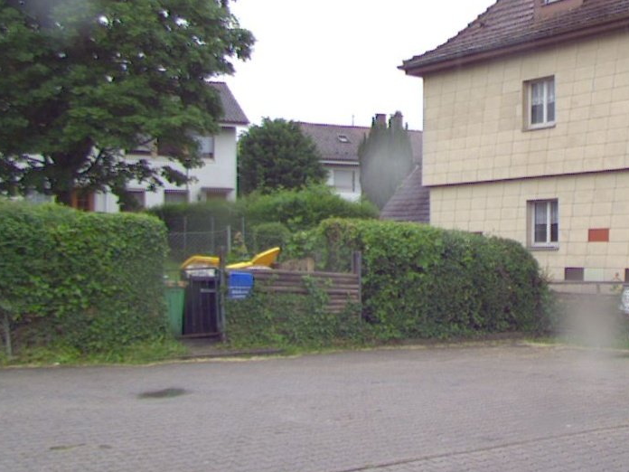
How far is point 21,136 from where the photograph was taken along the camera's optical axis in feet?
109

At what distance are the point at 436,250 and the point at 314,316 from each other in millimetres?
2932

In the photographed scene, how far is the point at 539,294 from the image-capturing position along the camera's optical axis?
710 inches

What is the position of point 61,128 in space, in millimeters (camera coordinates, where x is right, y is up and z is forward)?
(-7296, 2987, 28358)

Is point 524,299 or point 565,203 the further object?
point 565,203

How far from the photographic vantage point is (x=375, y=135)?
3797 cm

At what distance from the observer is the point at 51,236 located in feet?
42.1

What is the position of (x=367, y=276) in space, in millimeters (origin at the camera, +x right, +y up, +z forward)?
(965, -677, 15888)

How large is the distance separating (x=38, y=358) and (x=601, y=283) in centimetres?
1011

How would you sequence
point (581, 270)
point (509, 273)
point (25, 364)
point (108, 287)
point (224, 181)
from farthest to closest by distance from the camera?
point (224, 181)
point (581, 270)
point (509, 273)
point (108, 287)
point (25, 364)

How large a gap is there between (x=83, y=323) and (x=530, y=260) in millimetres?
8953

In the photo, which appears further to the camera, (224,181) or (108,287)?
(224,181)

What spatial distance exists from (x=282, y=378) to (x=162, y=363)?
2.23 m

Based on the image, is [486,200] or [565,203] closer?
[565,203]

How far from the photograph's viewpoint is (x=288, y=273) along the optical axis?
1461cm

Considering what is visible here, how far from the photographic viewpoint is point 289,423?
7648 mm

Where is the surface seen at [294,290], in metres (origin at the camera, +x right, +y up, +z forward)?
(-0.29, -0.85, 14.70)

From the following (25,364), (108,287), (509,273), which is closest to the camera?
(25,364)

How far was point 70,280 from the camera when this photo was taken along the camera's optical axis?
12888 millimetres

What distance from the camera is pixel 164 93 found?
34.1m

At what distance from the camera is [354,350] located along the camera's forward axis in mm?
14541

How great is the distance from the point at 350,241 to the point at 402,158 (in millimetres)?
21592

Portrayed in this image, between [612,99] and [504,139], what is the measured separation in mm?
3187
